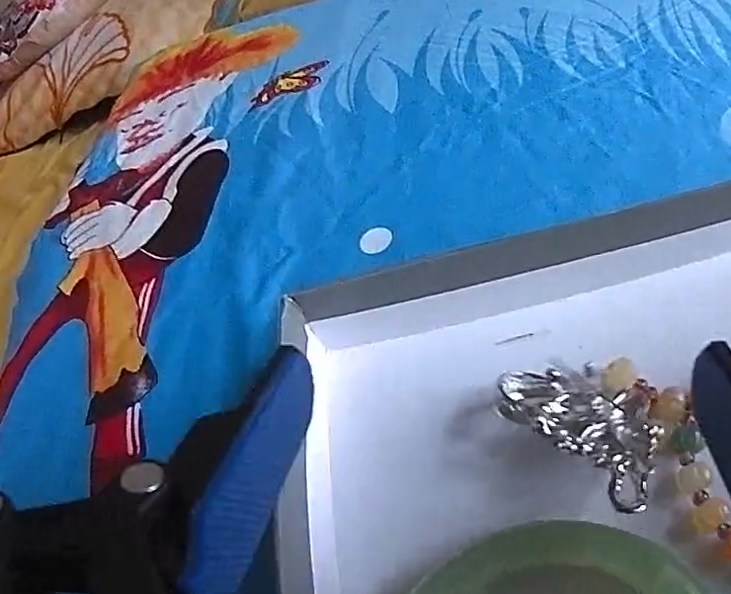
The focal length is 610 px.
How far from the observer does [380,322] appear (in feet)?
0.626

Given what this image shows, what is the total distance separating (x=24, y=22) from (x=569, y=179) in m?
0.859

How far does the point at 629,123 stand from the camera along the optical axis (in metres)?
0.224

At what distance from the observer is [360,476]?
0.174 m

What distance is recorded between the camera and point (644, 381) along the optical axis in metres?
0.155

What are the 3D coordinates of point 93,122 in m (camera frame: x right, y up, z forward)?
(-0.388, 0.221, 0.764)

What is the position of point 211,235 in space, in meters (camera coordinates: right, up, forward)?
(-0.068, 0.025, 0.263)

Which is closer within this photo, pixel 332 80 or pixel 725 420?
pixel 725 420

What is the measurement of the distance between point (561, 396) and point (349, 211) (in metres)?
0.121

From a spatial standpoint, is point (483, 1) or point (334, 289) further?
point (483, 1)

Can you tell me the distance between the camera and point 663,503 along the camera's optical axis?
136 millimetres

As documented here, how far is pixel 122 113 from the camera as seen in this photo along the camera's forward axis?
1.200 feet

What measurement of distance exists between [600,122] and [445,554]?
17.9 cm

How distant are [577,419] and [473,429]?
0.030 meters

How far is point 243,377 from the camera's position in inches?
8.36

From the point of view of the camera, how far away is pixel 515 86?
26.0 centimetres

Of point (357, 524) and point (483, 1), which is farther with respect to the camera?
point (483, 1)

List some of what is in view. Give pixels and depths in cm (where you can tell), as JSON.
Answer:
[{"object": "shallow white tray", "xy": [408, 330], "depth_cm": 19.2}, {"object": "silver ornament", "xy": [586, 429], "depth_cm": 15.4}, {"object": "pale mixed-stone bead bracelet", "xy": [704, 488]}]
